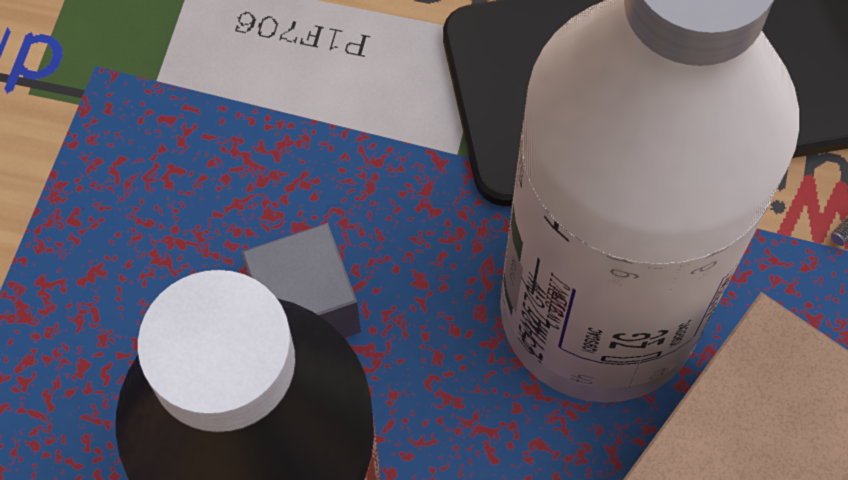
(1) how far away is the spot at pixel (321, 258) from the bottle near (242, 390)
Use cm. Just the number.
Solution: 16.4
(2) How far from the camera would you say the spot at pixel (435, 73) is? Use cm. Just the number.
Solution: 50.1
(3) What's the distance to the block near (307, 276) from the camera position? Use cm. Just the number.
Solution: 43.9
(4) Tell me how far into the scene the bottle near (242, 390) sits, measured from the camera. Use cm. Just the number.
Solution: 27.9
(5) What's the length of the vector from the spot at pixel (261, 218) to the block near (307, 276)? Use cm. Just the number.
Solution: 4.7
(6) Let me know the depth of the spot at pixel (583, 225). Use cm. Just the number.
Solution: 34.3
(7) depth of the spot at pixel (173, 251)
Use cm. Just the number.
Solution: 47.3
